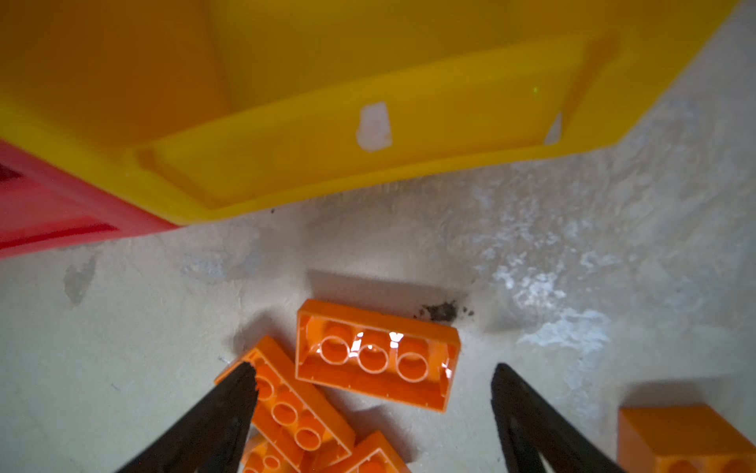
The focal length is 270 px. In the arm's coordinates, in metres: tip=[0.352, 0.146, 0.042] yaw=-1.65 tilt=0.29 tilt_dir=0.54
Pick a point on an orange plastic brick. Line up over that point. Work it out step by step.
Orange plastic brick: at (387, 357)
Spot straight below the gripper: (376, 359)
Offset right in the picture ~ 0.005 m
Offset up in the picture ~ 0.001 m
Picture right, in the arm's axes = (cos(yaw), sin(yaw)) = (cos(-1.65), sin(-1.65)) = (-0.079, -0.997)
Picture up, in the arm's axes = (-sin(yaw), cos(yaw)) = (0.997, -0.079)
Move = offset right * picture right + offset up * picture up = 0.005 * (-0.079, -0.997) + 0.001 * (0.997, -0.079) = (0.001, -0.005) m
Goal = tip + move = (0.352, 0.146) + (0.001, -0.005) = (0.353, 0.141) m
Distance to move = sqrt(0.001**2 + (-0.005)**2) = 0.005 m
Lined up to begin with (within 0.02 m)? 0.005 < 0.02, so yes
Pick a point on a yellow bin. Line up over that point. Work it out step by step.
Yellow bin: at (287, 74)
Spot straight below the gripper: (376, 359)
Offset right in the picture ~ -0.031 m
Offset up in the picture ~ 0.100 m
Picture right, in the arm's axes = (cos(yaw), sin(yaw)) = (cos(-1.65), sin(-1.65)) = (-0.079, -0.997)
Picture up, in the arm's axes = (-sin(yaw), cos(yaw)) = (0.997, -0.079)
Move = offset right * picture right + offset up * picture up = -0.031 * (-0.079, -0.997) + 0.100 * (0.997, -0.079) = (0.102, 0.023) m
Goal = tip + move = (0.352, 0.146) + (0.102, 0.023) = (0.454, 0.169) m
Distance to move = sqrt(0.102**2 + 0.023**2) = 0.105 m
Lined up to begin with (within 0.02 m)? 0.105 >= 0.02, so no
